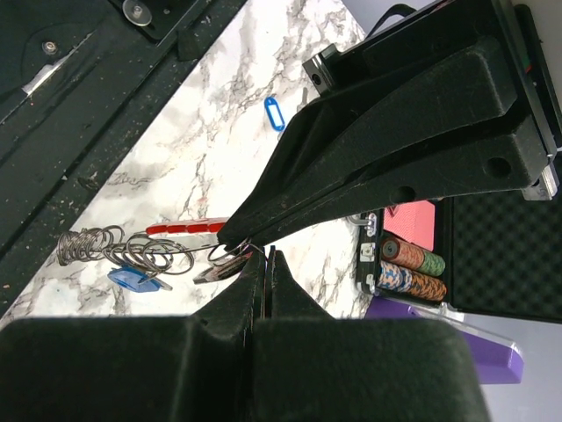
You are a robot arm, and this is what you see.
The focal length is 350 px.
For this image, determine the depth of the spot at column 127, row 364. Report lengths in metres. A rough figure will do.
Roughly 0.03 metres.

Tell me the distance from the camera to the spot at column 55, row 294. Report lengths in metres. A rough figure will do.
I'd estimate 0.30 metres.

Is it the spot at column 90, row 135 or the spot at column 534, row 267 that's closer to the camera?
The spot at column 90, row 135, I think.

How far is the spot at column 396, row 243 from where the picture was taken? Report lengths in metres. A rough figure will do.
0.54 metres from the camera.

